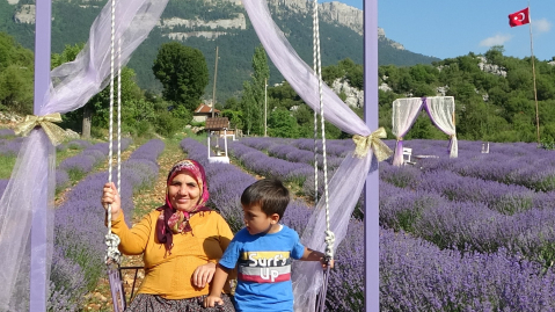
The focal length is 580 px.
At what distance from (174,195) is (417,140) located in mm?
24549

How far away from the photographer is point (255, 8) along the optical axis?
2.31m

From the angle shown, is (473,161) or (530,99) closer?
(473,161)

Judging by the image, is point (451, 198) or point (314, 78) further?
point (451, 198)

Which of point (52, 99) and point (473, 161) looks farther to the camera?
point (473, 161)

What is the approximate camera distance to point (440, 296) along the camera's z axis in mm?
2499

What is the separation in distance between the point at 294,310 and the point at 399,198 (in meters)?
3.76

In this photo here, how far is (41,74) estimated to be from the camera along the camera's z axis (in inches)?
83.8

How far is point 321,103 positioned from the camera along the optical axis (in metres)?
2.30

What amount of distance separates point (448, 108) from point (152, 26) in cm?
1316

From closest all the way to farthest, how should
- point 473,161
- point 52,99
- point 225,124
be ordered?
point 52,99
point 473,161
point 225,124

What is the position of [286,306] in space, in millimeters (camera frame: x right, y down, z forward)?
(39, 539, 2156)

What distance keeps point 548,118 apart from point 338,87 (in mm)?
15361

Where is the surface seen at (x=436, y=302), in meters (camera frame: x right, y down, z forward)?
(0.65, 0.59, 2.38)

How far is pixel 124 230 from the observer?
7.13 ft

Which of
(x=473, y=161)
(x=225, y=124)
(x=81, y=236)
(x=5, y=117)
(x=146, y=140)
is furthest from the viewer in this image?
(x=5, y=117)

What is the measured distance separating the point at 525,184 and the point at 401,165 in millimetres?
3066

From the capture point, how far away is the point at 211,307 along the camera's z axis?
2103 mm

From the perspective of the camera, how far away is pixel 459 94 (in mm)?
39467

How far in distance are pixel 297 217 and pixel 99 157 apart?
431 inches

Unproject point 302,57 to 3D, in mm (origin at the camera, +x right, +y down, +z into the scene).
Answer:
(119, -448, 2583)

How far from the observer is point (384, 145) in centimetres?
235

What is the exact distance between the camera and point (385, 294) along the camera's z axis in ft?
9.10
